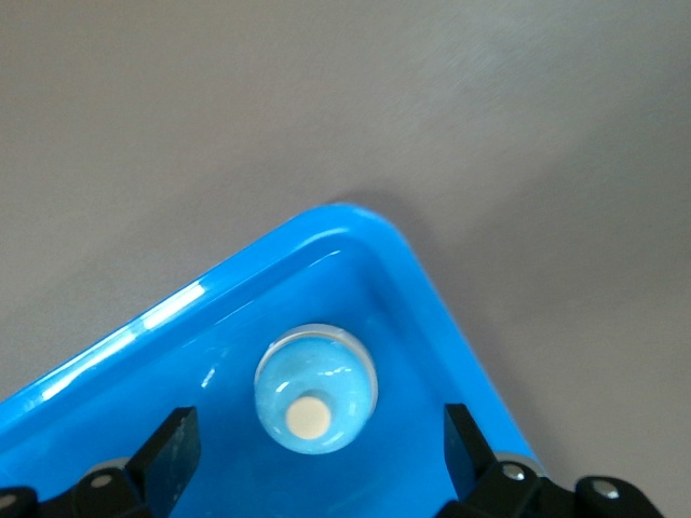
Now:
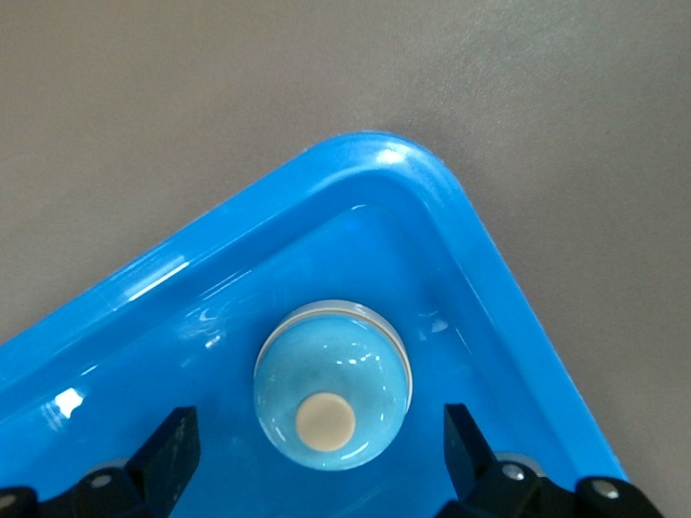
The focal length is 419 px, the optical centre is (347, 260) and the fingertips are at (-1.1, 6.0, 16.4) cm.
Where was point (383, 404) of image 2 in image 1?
[352, 403]
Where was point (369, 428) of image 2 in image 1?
[342, 422]
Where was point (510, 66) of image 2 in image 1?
[450, 143]
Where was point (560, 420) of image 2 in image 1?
[482, 409]
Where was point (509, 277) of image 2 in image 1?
[443, 309]
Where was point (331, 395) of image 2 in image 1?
[312, 398]
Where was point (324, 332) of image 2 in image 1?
[307, 351]
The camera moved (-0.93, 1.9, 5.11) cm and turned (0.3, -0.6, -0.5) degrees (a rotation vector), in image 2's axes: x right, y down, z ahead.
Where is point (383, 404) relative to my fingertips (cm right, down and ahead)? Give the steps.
Match in image 1: (352, 403)
Lens distortion: small
With the camera's turn undone = (352, 403) rotated by (-0.3, 0.6, 0.5) degrees = (355, 406)
Disparity in x = 355 - 383 = -28 px
Pixels from centre = 355 - 347 = 8 px
Depth = (focal length * move right - pixels from centre * move ahead) / disparity = (419 * (-0.93) - 8 * 5.11) / (-28) = (-389.67 - 40.88) / (-28) = -430.55 / (-28) = 15.4 cm
Right of the camera = (x - centre x) * depth / focal length = (383 - 347) * 15.4 / 419 = 1.3 cm
Down from the camera = (y - centre y) * depth / focal length = (404 - 260) * 15.4 / 419 = 5.3 cm
From the fingertips = (right, down, depth) - fingertips = (1.3, 5.3, 15.4) - (-1.1, 6.0, 16.4) = (2.4, -0.7, -1.0) cm
Would the fingertips close on that exact spot? maybe
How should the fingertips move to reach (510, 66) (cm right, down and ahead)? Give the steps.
Match in image 1: (450, 143)
Lens distortion: small
With the camera's turn undone = (450, 143) rotated by (-0.3, 0.6, 0.5) degrees = (456, 146)
Disparity in y = 146 - 66 = 80 px
Pixels from centre = 146 - 260 = -114 px
Depth = (focal length * move down - pixels from centre * move ahead) / disparity = (419 * 1.9 - (-114) * 5.11) / 80 = (796.1 - (-582.54)) / 80 = 1378.64 / 80 = 17.2 cm
Right of the camera = (x - centre x) * depth / focal length = (510 - 347) * 17.2 / 419 = 6.7 cm
Down from the camera = (y - centre y) * depth / focal length = (66 - 260) * 17.2 / 419 = -8.0 cm
From the fingertips = (right, down, depth) - fingertips = (6.7, -8.0, 17.2) - (-1.1, 6.0, 16.4) = (7.8, -14.0, 0.8) cm
Would the fingertips close on that exact spot? no
